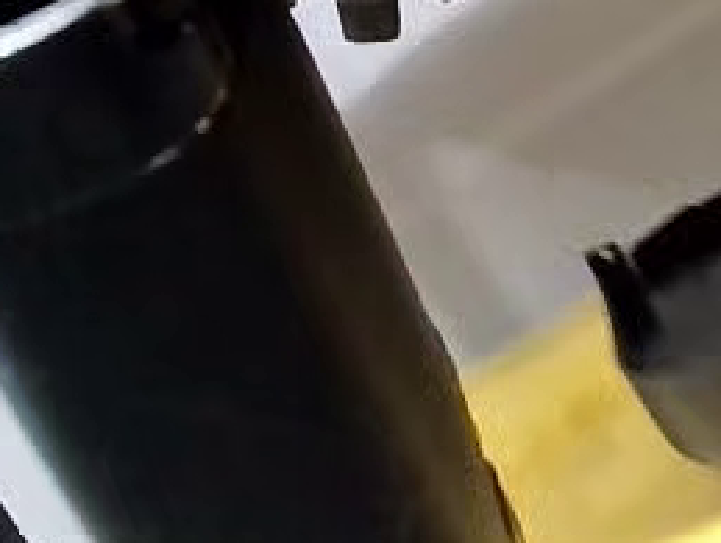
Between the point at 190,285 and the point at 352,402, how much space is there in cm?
1.6

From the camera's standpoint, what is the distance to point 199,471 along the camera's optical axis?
6.7 centimetres

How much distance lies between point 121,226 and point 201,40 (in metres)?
0.014

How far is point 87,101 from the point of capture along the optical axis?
2.11 inches

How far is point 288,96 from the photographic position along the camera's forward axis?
2.39 inches

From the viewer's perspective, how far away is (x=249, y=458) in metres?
0.067

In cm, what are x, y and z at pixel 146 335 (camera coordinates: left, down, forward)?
(1.5, 0.4, 6.1)

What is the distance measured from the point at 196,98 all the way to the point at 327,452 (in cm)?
3.0

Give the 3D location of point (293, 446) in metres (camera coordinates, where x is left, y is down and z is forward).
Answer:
(0.005, 0.013, 0.068)

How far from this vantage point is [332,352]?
6.6cm

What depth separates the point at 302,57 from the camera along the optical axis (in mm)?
63

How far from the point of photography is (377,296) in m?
0.068

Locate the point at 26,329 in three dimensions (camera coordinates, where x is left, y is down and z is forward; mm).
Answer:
(24, 4, 61)

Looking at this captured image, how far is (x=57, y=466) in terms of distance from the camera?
0.227 feet

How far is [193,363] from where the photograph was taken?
0.063 meters

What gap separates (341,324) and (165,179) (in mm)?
18
